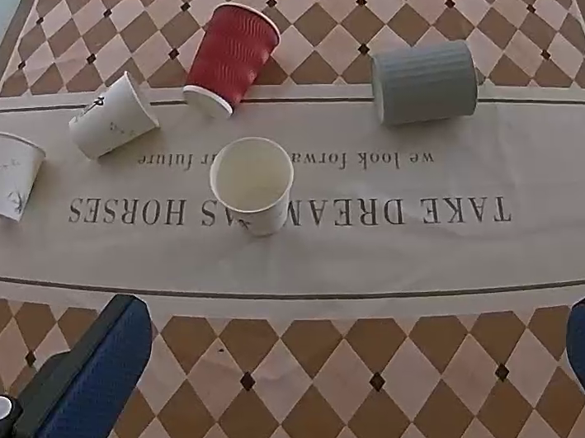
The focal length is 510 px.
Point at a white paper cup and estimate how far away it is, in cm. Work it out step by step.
Pixel: (253, 170)
Opposite edges: (211, 186), (290, 186)
Size in pixels = 290 - 211 = 79 px
True size ≈ 7.2 cm
Depth = focal length · true size / size in pixels = 510 · 7.2 / 79 = 46.5 cm
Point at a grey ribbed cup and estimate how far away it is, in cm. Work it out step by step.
Pixel: (432, 81)
Opposite edges: (373, 91), (476, 75)
Size in pixels = √((476 - 373)² + (91 - 75)²) = 104 px
True size ≈ 10.9 cm
Depth = focal length · true size / size in pixels = 510 · 10.9 / 104 = 53.5 cm
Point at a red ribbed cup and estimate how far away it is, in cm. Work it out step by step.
Pixel: (239, 40)
Opposite edges: (204, 110), (254, 10)
Size in pixels = √((254 - 204)² + (110 - 10)²) = 112 px
True size ≈ 12.4 cm
Depth = focal length · true size / size in pixels = 510 · 12.4 / 112 = 56.5 cm
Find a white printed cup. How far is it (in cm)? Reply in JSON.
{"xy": [15, 158], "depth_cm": 47.5}
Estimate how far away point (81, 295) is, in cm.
46.8
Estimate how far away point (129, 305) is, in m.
0.106
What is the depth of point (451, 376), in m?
0.450
